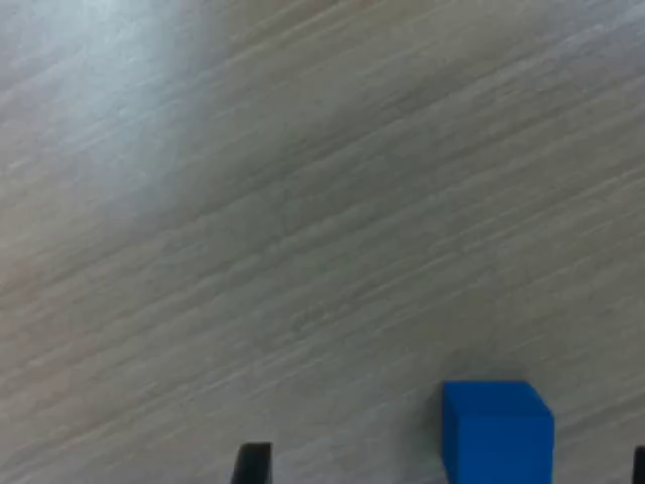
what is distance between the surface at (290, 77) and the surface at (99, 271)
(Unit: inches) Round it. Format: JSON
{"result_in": 3}

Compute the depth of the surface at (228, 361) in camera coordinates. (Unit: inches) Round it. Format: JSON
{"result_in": 7}

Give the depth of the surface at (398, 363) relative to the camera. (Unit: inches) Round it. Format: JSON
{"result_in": 7}

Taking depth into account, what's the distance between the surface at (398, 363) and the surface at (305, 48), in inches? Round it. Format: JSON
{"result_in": 4}

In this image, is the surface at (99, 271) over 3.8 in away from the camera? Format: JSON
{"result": true}

